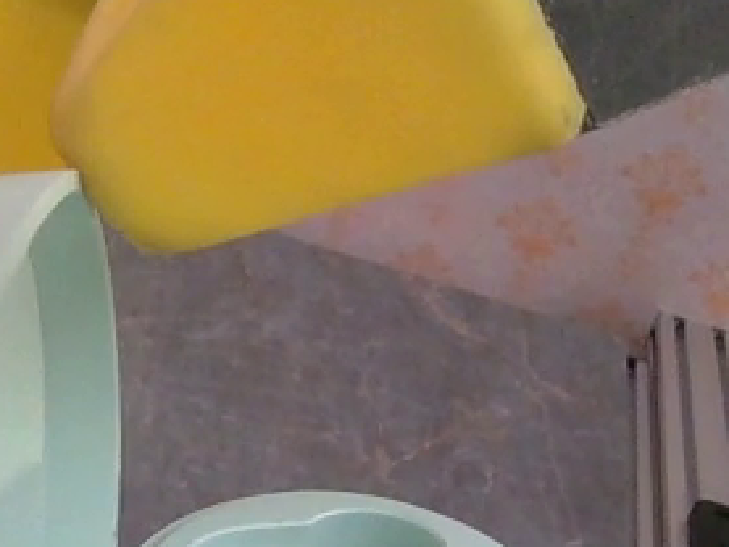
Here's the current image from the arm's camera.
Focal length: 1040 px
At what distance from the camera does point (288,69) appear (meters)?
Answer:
0.079 m.
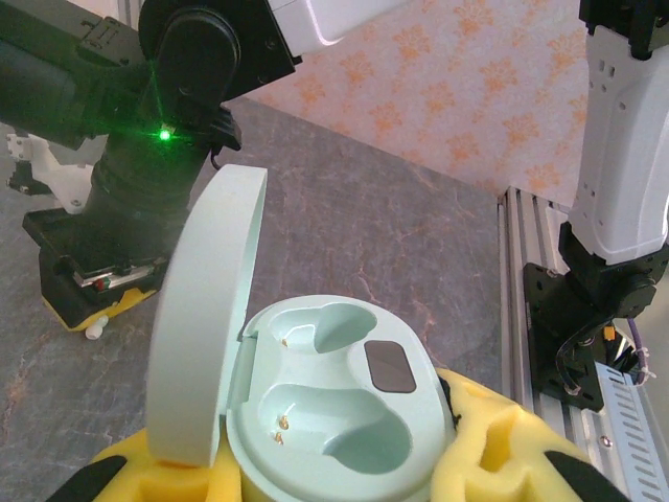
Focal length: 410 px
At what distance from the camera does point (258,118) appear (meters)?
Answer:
0.669 m.
